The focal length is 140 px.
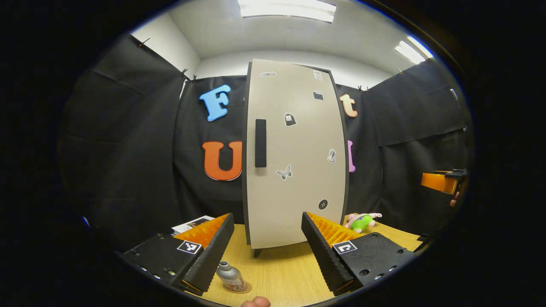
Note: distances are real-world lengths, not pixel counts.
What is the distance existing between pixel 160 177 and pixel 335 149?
96.7cm

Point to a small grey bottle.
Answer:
[228,275]

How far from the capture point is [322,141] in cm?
40.0

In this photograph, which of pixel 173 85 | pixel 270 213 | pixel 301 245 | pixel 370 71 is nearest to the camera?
pixel 270 213

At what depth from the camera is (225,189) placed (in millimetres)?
801

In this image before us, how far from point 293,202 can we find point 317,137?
22.7cm

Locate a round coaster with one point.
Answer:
(248, 288)

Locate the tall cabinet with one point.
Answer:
(294, 153)

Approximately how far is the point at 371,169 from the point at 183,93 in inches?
67.62

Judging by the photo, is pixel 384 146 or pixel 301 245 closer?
pixel 301 245

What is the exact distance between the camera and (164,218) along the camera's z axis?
59.6 centimetres

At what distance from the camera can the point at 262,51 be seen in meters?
1.20

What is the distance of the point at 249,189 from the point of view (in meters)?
0.33

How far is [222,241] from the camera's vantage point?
9.3 cm

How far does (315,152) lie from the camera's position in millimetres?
389

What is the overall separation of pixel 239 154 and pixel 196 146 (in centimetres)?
31.3

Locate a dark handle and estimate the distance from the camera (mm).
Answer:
[260, 143], 338 mm

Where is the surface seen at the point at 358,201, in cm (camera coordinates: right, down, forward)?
(71.3, 43.3, 89.4)

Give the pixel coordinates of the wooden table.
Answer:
(277, 273)

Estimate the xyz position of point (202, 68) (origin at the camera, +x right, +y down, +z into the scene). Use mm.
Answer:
(-830, -1181, 1172)

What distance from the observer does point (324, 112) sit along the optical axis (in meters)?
0.41
